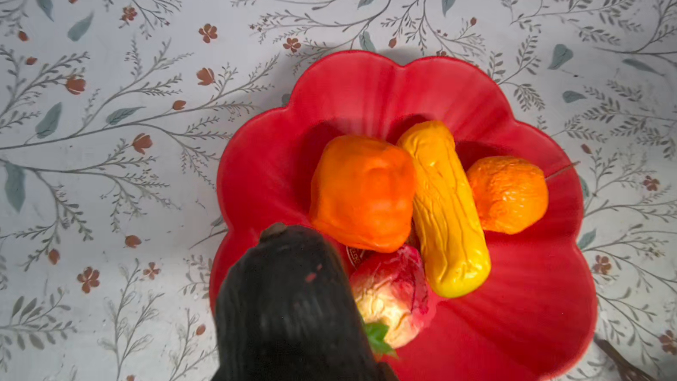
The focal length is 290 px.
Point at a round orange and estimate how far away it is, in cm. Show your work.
Location: (508, 185)
Opposite edges: (499, 156), (521, 230)
Span in pixels = sqrt((521 - 499)^2 + (230 - 156)^2) = 77 px
Real span: about 4.9 cm
Depth = focal length * real span / span in pixels = 290 * 4.9 / 77 = 18.5 cm
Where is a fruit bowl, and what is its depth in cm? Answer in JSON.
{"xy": [508, 336], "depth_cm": 20.2}
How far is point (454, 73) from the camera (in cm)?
21.0
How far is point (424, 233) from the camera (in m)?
0.21
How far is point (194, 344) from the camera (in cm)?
21.3
